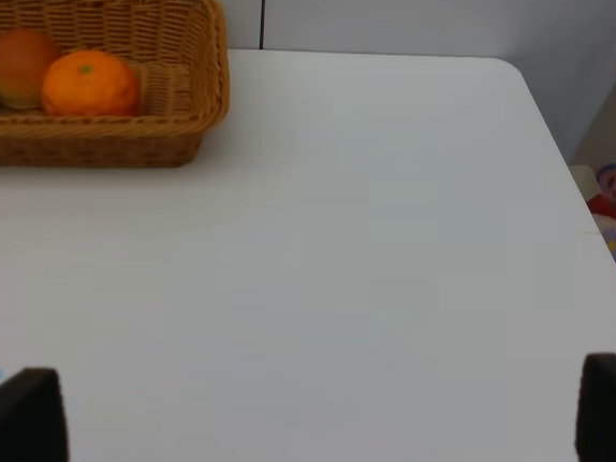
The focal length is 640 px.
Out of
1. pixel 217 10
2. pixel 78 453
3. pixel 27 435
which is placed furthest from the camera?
pixel 217 10

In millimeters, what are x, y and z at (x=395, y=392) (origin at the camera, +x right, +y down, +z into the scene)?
(56, 104, 420)

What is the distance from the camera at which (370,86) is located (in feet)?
2.114

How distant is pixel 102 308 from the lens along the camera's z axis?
44.3 cm

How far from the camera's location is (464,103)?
63.7 centimetres

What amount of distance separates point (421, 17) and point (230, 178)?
269 millimetres

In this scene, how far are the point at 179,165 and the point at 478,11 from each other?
0.339 meters

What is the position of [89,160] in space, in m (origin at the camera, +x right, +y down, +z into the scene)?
(-0.175, -0.056, 0.518)

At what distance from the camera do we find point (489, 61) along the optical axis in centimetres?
69.1

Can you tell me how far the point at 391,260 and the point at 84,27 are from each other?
35.1 centimetres

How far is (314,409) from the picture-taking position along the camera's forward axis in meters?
0.407

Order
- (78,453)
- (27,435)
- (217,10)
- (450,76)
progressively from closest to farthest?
(27,435)
(78,453)
(217,10)
(450,76)

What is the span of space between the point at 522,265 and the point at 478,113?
19.0 cm

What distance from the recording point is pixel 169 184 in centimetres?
52.8

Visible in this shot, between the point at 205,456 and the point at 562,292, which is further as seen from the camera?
the point at 562,292

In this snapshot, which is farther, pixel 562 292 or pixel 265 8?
pixel 265 8

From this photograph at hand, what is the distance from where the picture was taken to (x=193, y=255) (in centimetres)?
48.1

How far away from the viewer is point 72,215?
1.628 ft

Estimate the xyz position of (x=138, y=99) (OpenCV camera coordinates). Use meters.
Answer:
(-0.139, -0.108, 0.532)

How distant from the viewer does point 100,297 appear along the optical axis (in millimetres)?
449

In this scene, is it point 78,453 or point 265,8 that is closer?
point 78,453

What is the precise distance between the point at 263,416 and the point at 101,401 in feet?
0.327

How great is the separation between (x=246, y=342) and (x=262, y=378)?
29 millimetres
